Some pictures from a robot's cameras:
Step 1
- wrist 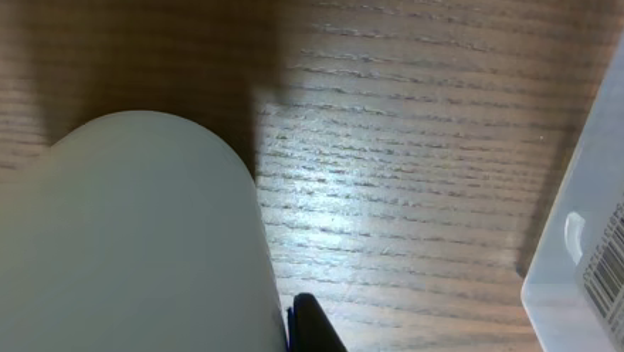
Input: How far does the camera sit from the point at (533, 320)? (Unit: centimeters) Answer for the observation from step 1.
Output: 16.5 cm.
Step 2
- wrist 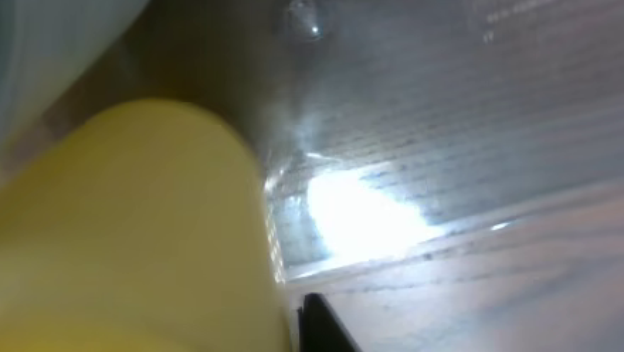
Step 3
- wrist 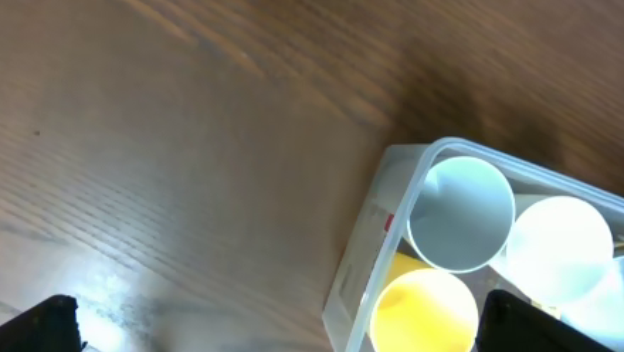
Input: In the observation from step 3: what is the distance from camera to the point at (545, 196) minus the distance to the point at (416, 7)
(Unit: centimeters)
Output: -5.2 cm.
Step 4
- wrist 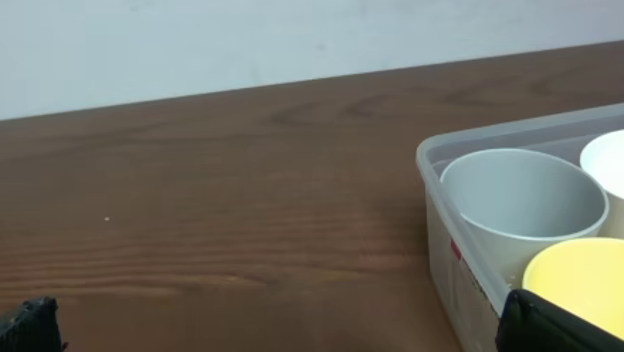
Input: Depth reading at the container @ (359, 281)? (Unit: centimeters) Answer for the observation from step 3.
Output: 32.4 cm.
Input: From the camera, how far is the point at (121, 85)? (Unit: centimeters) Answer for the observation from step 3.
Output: 33.6 cm.
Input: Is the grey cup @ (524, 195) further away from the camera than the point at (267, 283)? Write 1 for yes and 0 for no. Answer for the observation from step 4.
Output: 0
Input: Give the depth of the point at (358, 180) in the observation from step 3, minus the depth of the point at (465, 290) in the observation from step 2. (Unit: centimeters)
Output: 22.2 cm.
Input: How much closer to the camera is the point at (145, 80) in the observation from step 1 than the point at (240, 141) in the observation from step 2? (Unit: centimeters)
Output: 3.2 cm.
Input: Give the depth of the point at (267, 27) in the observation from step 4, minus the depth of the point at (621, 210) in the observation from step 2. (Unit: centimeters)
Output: 39.5 cm.
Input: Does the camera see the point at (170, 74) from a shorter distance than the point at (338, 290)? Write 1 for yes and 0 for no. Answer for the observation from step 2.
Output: 1
